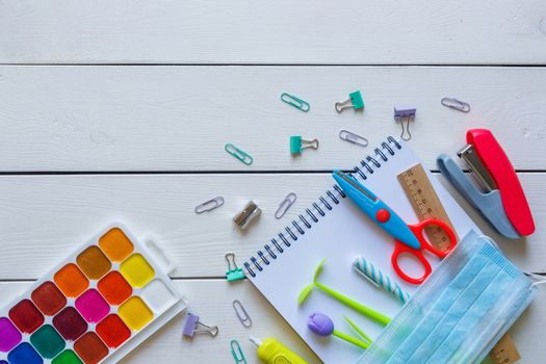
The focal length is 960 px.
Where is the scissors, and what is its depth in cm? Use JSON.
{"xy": [396, 227], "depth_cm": 92.2}
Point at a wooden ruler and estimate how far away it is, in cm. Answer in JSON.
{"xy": [425, 203], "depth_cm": 93.4}
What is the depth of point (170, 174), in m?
0.939
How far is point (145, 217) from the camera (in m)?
0.935
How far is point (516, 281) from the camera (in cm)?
92.3
